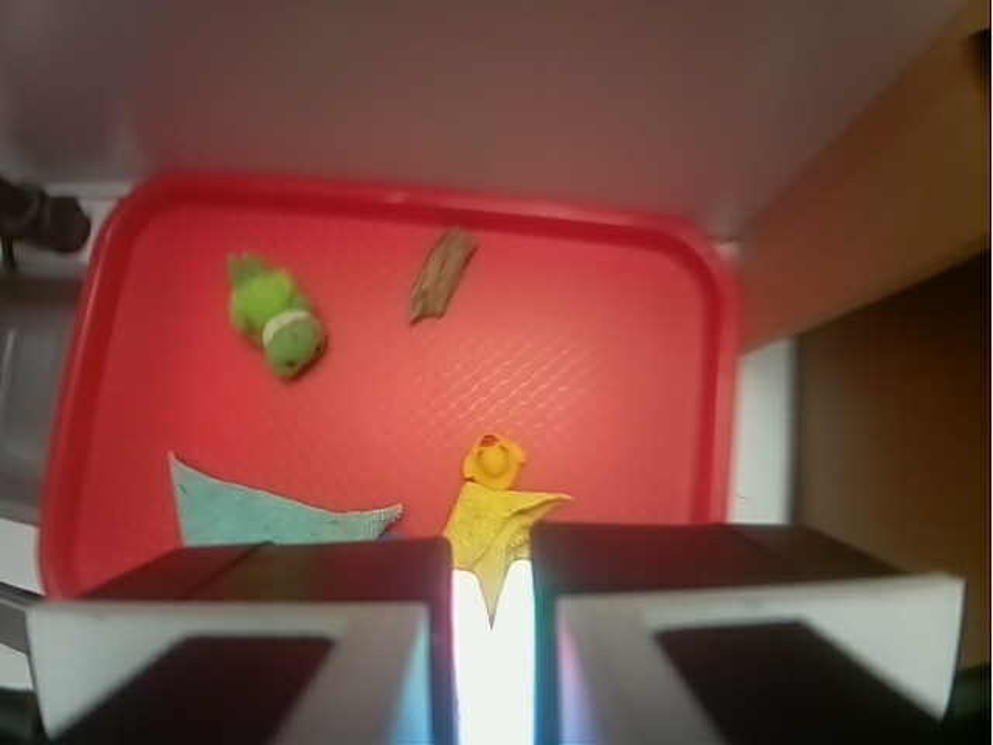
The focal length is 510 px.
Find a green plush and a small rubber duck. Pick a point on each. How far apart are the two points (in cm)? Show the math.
Green plush: at (270, 311), depth ≈ 29.4 cm
Small rubber duck: at (494, 458), depth ≈ 28.6 cm
Gap in the image plane ≈ 15.3 cm
Depth gap = 29.4 − 28.6 = 0.8 cm
Distance = √(gap in the image plane² + depth gap²) = √(15.3² + 0.8²) = 15.3 cm
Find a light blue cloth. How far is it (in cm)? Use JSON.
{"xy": [222, 512], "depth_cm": 29.8}
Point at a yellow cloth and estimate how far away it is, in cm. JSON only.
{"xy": [491, 520], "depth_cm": 27.8}
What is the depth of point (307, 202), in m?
0.32
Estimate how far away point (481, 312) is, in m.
0.31
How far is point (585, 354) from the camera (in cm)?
30.7
